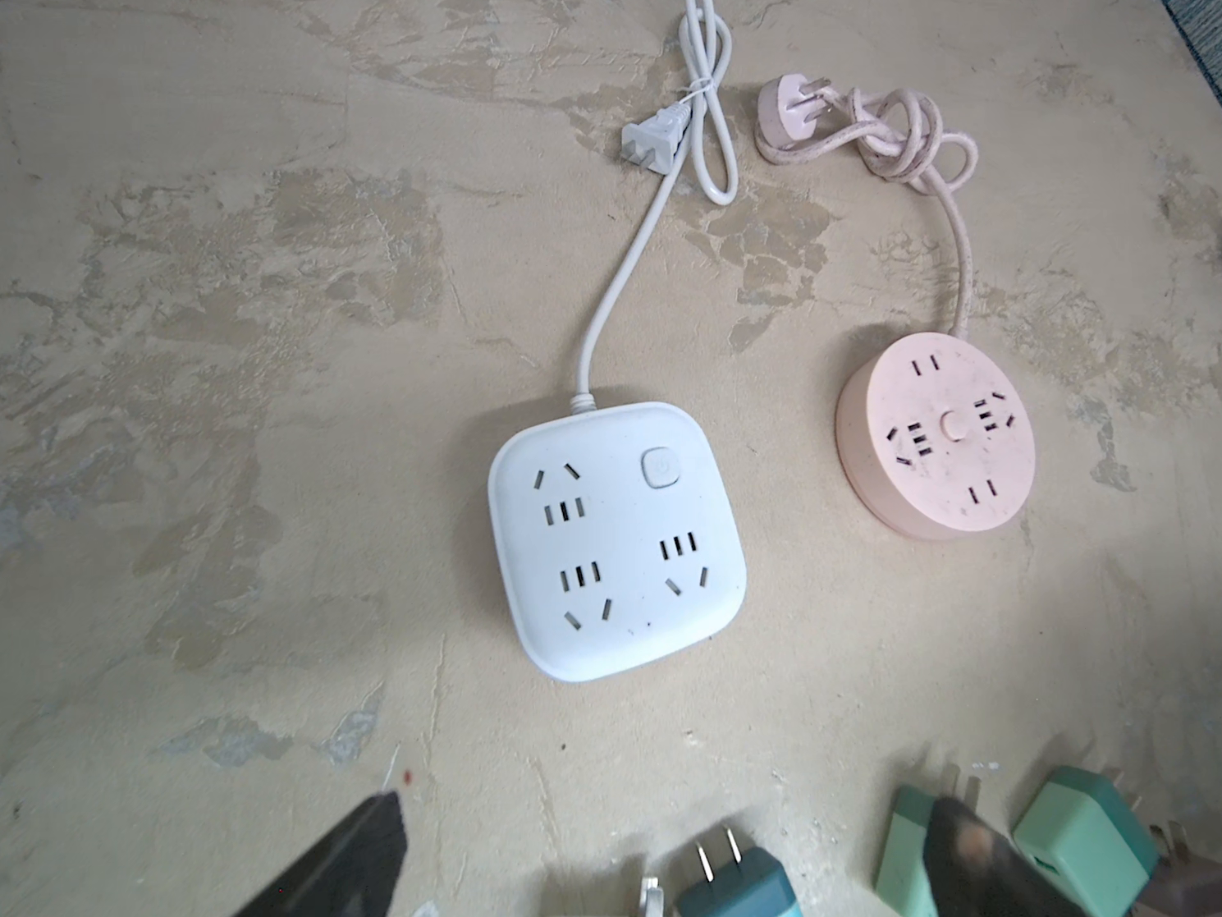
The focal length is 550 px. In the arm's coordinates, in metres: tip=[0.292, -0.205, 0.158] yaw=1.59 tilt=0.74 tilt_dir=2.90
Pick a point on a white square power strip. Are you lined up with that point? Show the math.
White square power strip: at (615, 541)
Where the gripper would land if lowered straight down: (585, 676)
Error right in the image ~ 0.011 m
Error up in the image ~ 0.048 m
Image right, in the arm's axes = (cos(yaw), sin(yaw)) = (cos(1.59), sin(1.59)) = (-0.019, 1.000)
Image up, in the arm's axes = (-sin(yaw), cos(yaw)) = (-1.000, -0.019)
Move = error right * image right + error up * image up = 0.011 * (-0.019, 1.000) + 0.048 * (-1.000, -0.019) = (-0.048, 0.010) m
Target = tip + move = (0.292, -0.205) + (-0.048, 0.010) = (0.244, -0.195) m
Length of the move = sqrt((-0.048)**2 + 0.010**2) = 0.049 m
Lined up (within 0.02 m)? 0.049 >= 0.02, so no
